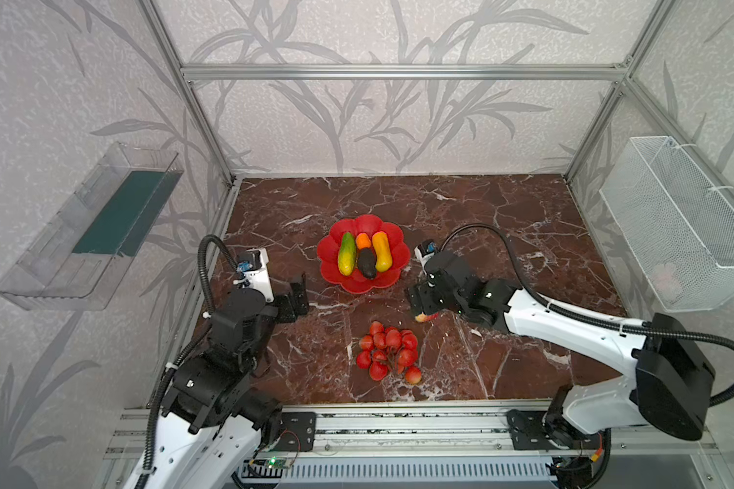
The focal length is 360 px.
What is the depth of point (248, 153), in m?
1.202
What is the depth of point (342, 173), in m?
1.275
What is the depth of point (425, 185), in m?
1.219
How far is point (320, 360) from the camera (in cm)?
85.3
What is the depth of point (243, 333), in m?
0.500
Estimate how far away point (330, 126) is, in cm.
112.8
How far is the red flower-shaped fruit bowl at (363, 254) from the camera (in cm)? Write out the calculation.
Edge pixels: (326, 236), (400, 273)
Real size ≈ 23.7 cm
Size in the image = √((400 - 326)² + (273 - 236)²) = 83 px
Distance from the camera = focal length · real size / size in the image = 360 · 23.7 / 83 = 102.8 cm
